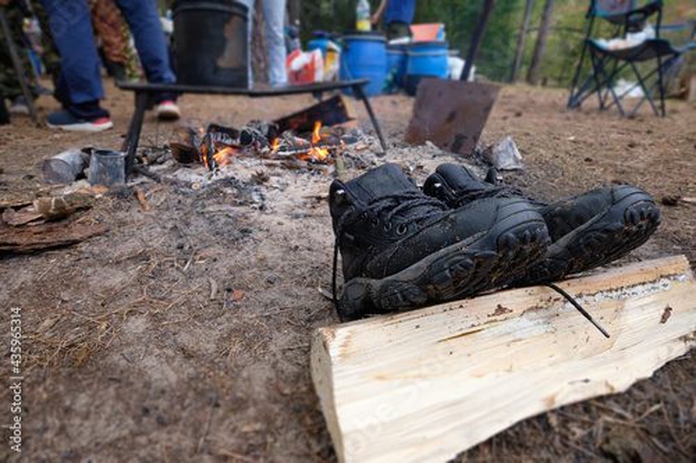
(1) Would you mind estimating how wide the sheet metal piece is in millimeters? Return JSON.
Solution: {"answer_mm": 324}
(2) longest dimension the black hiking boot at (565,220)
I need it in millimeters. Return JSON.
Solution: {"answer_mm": 288}
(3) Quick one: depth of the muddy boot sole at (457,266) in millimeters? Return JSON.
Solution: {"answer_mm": 515}
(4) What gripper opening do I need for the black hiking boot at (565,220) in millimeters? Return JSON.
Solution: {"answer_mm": 109}
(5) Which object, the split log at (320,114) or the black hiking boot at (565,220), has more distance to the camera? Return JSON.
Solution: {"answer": "split log"}
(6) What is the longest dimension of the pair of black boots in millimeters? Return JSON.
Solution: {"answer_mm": 402}
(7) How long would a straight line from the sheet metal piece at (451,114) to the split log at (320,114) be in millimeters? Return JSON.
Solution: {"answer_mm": 414}
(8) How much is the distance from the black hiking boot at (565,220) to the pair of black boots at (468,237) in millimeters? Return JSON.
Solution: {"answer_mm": 156}
